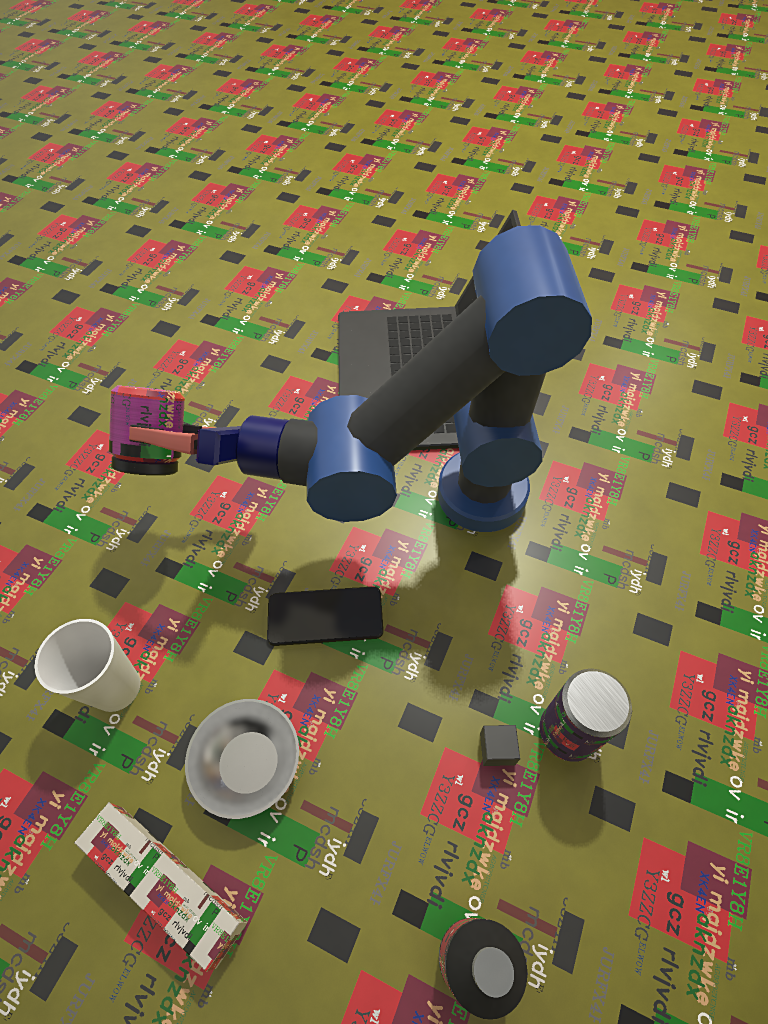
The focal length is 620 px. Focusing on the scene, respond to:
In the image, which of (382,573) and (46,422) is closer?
(382,573)

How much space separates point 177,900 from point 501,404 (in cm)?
58.5

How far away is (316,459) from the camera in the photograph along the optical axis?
2.089 ft

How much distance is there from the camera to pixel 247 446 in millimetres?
662

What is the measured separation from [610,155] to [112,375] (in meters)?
1.152

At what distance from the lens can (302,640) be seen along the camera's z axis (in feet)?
2.465

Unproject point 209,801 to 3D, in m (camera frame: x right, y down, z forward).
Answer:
(-0.181, 0.301, 0.640)

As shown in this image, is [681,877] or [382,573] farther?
[382,573]

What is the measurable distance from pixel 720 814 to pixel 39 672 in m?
0.722

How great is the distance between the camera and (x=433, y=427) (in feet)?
2.073

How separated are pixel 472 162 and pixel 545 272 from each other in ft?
3.215

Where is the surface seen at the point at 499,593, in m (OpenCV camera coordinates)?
(0.148, 0.104, 0.790)

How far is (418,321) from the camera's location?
105.4cm

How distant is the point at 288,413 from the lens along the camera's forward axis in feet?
3.158

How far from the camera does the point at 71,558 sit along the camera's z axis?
2.717 feet

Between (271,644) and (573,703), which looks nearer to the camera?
(573,703)

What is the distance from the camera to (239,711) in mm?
692
